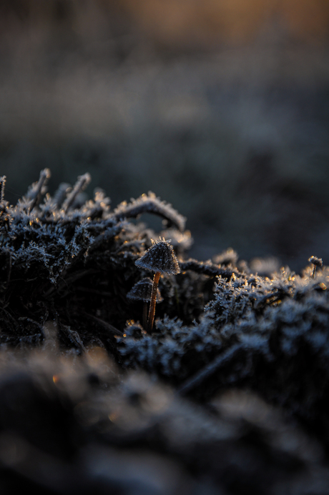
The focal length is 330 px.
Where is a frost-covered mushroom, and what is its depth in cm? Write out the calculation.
Position in the image: (159, 266)
Edges: (149, 333), (163, 238)
Size in pixels = √((163 - 149)² + (333 - 238)²) = 96 px
Physical size ≈ 2.6 cm
Distance from the camera = focal length · physical size / size in pixels = 330 · 2.6 / 96 = 8.9 cm
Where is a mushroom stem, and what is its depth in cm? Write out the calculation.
Position in the image: (153, 302)
Edges: (149, 333), (157, 271)
Size in pixels = √((157 - 149)² + (333 - 271)²) = 63 px
Physical size ≈ 1.7 cm
Distance from the camera = focal length · physical size / size in pixels = 330 · 1.7 / 63 = 8.9 cm
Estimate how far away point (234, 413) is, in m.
0.046
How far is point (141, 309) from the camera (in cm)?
10.4
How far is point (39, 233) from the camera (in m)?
0.088
